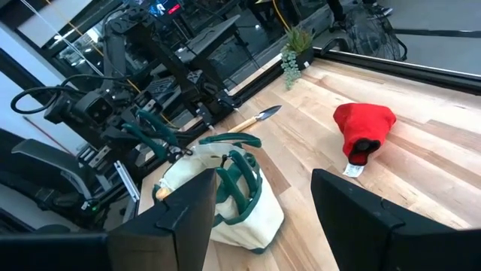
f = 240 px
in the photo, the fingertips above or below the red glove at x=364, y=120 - Below
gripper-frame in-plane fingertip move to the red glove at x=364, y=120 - Right: 18.4 centimeters, then down: 5.9 centimeters
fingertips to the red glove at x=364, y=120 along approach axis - 28.4 centimeters
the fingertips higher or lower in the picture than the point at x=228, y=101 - Lower
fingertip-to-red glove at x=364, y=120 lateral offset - Right: 18.4 centimeters
